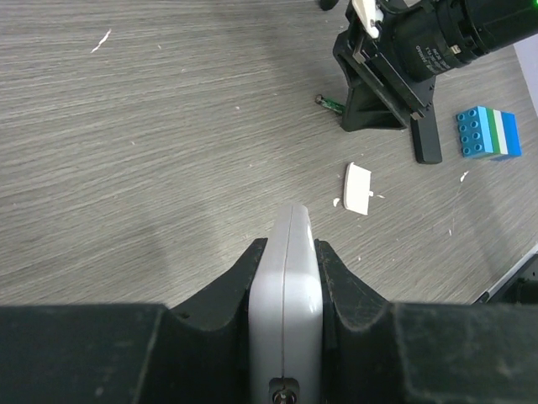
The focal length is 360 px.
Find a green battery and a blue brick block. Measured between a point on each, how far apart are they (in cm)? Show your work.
Green battery: at (330, 104), depth ≈ 38.1 cm
Blue brick block: at (474, 130), depth ≈ 48.7 cm
Gap in the image plane ≈ 20.5 cm
Depth gap = 48.7 - 38.1 = 10.6 cm
Straight-line distance = sqrt(gap in the image plane^2 + depth gap^2) = sqrt(20.5^2 + 10.6^2) = 23.1 cm
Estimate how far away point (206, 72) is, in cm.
31.2
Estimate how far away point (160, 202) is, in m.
0.275
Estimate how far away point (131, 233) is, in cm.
26.0
